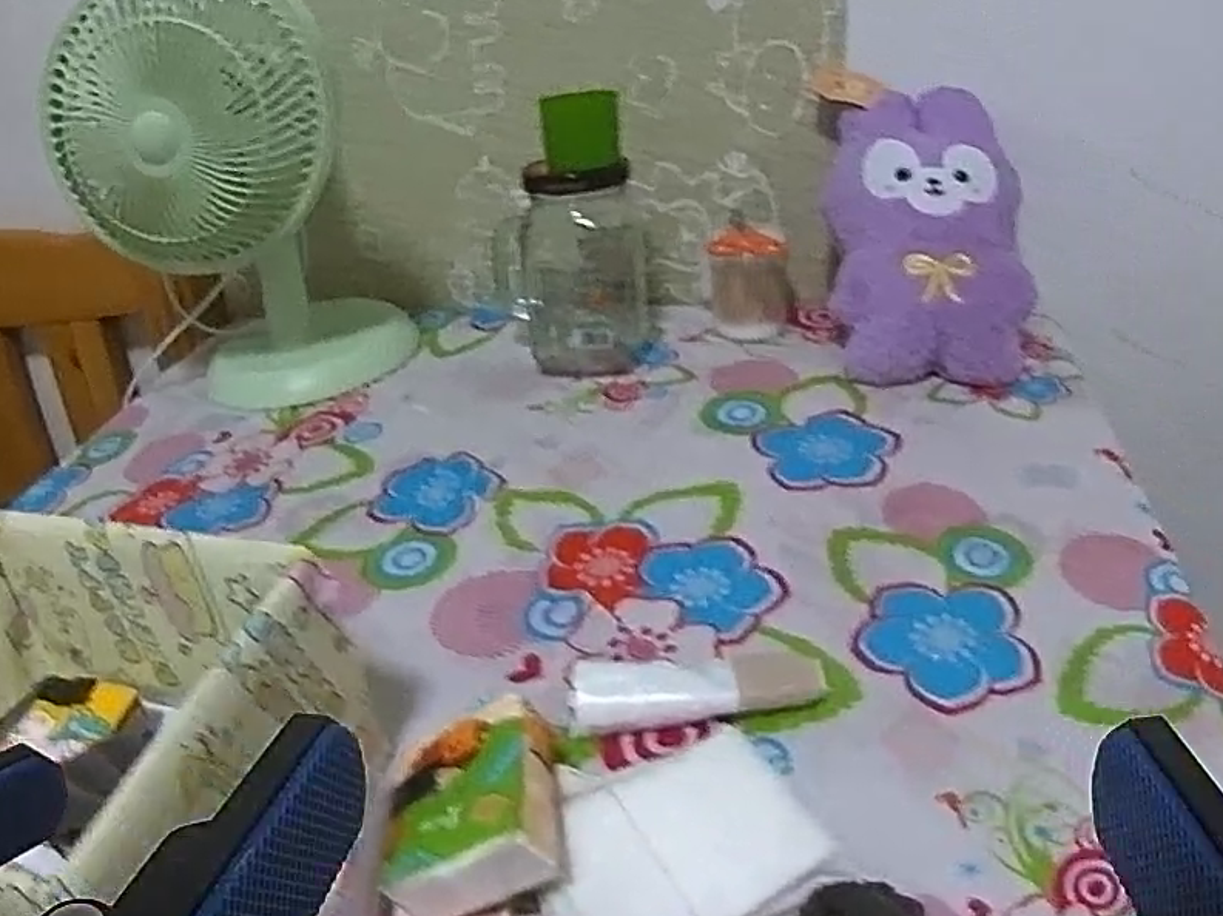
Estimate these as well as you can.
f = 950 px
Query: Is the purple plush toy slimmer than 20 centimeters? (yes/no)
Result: Yes
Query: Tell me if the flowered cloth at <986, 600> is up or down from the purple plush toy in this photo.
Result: Down
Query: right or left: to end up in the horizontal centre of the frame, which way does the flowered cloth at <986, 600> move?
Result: Left
